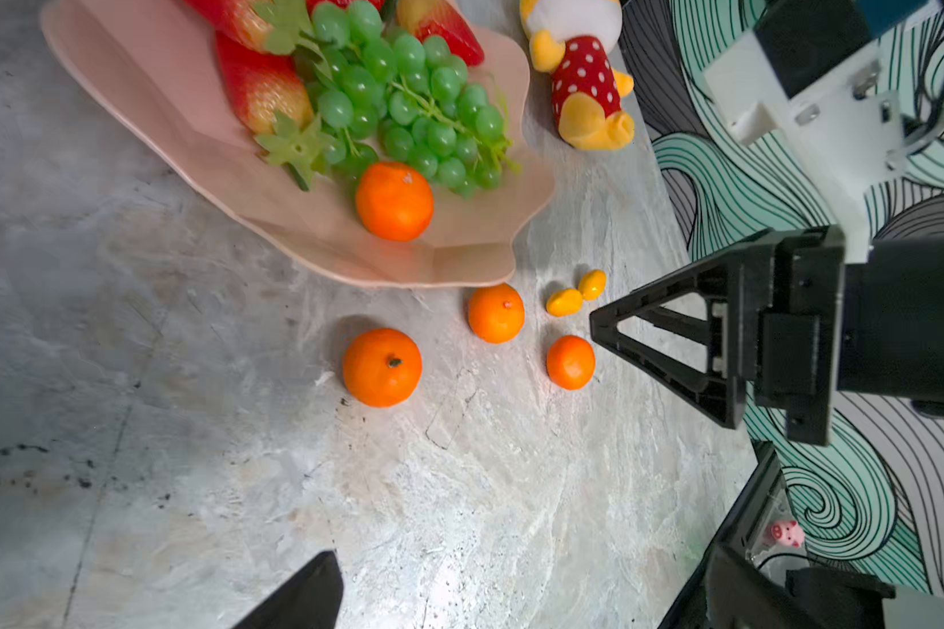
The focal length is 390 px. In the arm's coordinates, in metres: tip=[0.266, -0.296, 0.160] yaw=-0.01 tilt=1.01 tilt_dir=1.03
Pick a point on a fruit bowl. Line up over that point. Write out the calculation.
Fruit bowl: at (129, 42)
Spot straight below the gripper: (342, 532)
Error right in the image ≈ -0.123 m
Error up in the image ≈ 0.181 m
Image right, in the arm's axes = (cos(yaw), sin(yaw)) = (cos(-0.01), sin(-0.01)) = (1.000, -0.010)
Image up, in the arm's axes = (-sin(yaw), cos(yaw)) = (0.010, 1.000)
Move = error right · image right + error up · image up = -0.123 · (1.000, -0.010) + 0.181 · (0.010, 1.000) = (-0.121, 0.182) m
Goal = tip + move = (0.266, -0.296) + (-0.121, 0.182) = (0.145, -0.114) m
Distance to move = √((-0.121)² + 0.182²) = 0.219 m
Lined up before the move (within 0.02 m)? 0.219 ≥ 0.02, so no
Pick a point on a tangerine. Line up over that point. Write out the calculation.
Tangerine: at (381, 368)
Spot straight below the gripper: (342, 532)
Error right in the image ≈ 0.000 m
Error up in the image ≈ 0.077 m
Image right, in the arm's axes = (cos(yaw), sin(yaw)) = (cos(-0.01), sin(-0.01)) = (1.000, -0.010)
Image up, in the arm's axes = (-sin(yaw), cos(yaw)) = (0.010, 1.000)
Move = error right · image right + error up · image up = 0.000 · (1.000, -0.010) + 0.077 · (0.010, 1.000) = (0.001, 0.077) m
Goal = tip + move = (0.266, -0.296) + (0.001, 0.077) = (0.267, -0.219) m
Distance to move = √(0.001² + 0.077²) = 0.077 m
Lined up before the move (within 0.02 m)? 0.077 ≥ 0.02, so no
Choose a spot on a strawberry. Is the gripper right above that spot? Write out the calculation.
Strawberry: at (266, 89)
Spot straight below the gripper: (342, 532)
Error right in the image ≈ -0.077 m
Error up in the image ≈ 0.193 m
Image right, in the arm's axes = (cos(yaw), sin(yaw)) = (cos(-0.01), sin(-0.01)) = (1.000, -0.010)
Image up, in the arm's axes = (-sin(yaw), cos(yaw)) = (0.010, 1.000)
Move = error right · image right + error up · image up = -0.077 · (1.000, -0.010) + 0.193 · (0.010, 1.000) = (-0.075, 0.194) m
Goal = tip + move = (0.266, -0.296) + (-0.075, 0.194) = (0.191, -0.102) m
Distance to move = √((-0.075)² + 0.194²) = 0.208 m
Lined up (within 0.02 m)? 0.208 ≥ 0.02, so no
